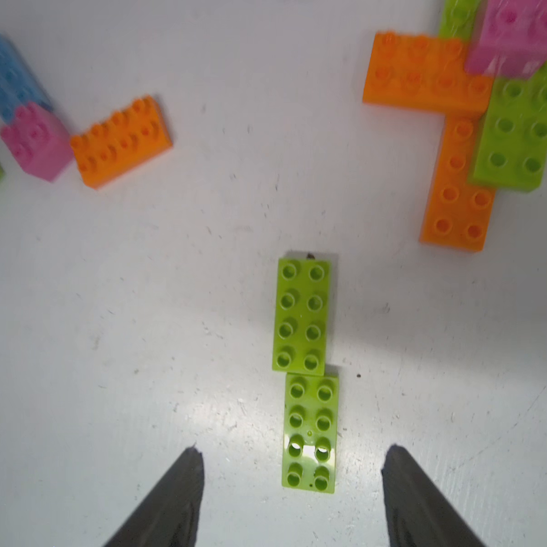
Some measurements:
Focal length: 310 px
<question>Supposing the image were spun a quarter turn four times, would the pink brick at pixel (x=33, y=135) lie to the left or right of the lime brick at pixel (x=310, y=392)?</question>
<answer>left</answer>
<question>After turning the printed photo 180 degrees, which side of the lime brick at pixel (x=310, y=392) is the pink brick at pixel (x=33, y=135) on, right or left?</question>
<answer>right</answer>
